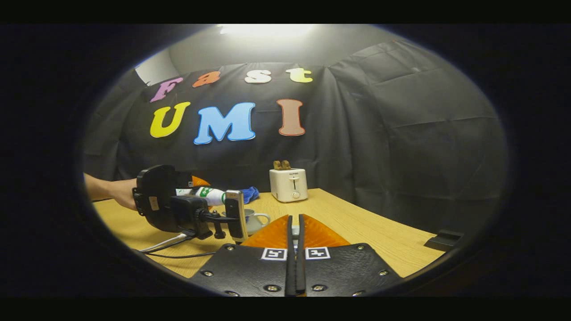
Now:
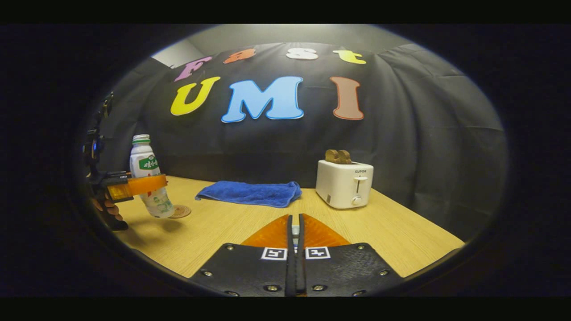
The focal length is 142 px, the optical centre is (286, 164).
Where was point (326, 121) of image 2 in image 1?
[274, 139]
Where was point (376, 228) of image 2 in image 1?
[307, 210]
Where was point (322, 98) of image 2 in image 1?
[270, 119]
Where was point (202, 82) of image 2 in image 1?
[175, 106]
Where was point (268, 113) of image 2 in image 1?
[229, 136]
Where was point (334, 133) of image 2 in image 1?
[282, 148]
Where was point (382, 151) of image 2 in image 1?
[322, 158]
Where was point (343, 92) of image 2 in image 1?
[287, 112]
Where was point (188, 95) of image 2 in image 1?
[164, 118]
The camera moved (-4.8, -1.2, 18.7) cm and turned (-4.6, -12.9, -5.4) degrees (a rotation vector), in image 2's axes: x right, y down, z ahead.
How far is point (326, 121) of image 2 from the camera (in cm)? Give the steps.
Match in image 1: (274, 139)
Lens distortion: too large to triangulate
Depth by eye ≈ 55.8 cm
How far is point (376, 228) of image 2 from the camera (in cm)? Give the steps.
Match in image 1: (307, 210)
Lens distortion: too large to triangulate
Depth by eye ≈ 23.8 cm
